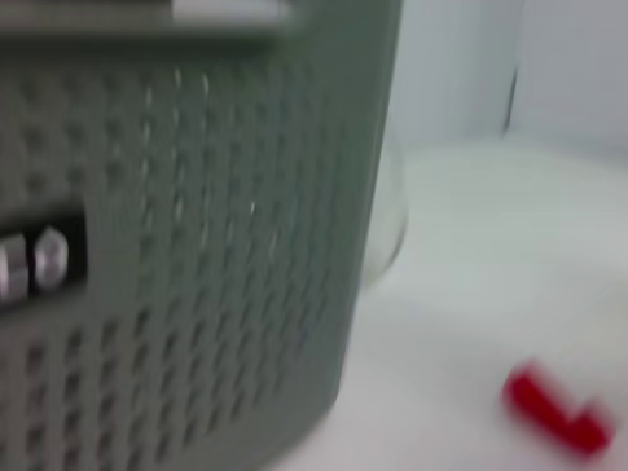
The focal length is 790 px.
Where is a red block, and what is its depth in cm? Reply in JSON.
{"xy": [557, 412], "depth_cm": 33.8}
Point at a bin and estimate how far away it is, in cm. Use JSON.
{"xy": [185, 238], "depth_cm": 22.5}
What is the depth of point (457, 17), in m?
0.81
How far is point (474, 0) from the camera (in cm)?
83.1
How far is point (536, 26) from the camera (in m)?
0.92
